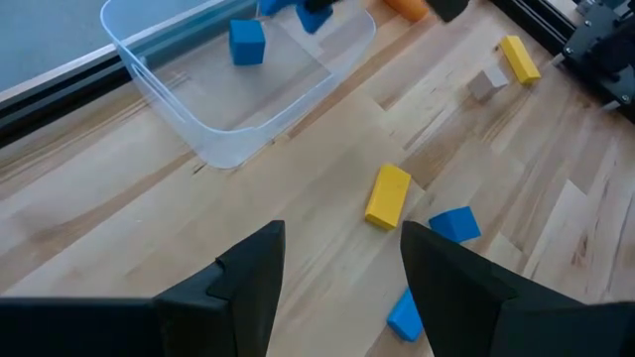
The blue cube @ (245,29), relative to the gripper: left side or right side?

left

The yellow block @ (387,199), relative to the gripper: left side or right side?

right

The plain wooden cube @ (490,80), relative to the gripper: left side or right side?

right

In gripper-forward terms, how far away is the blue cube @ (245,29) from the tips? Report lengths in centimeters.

24.3 centimeters

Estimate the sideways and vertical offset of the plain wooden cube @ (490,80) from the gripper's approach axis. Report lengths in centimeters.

right: 19.9 centimeters / up: 3.8 centimeters

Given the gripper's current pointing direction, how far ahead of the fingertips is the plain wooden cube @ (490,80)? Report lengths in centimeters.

31.5 centimeters

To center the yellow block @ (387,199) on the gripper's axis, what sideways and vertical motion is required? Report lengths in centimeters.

right: 5.4 centimeters / down: 6.5 centimeters

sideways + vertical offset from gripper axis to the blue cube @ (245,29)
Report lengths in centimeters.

left: 8.2 centimeters / up: 8.8 centimeters

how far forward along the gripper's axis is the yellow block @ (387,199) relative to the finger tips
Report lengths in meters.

0.185 meters

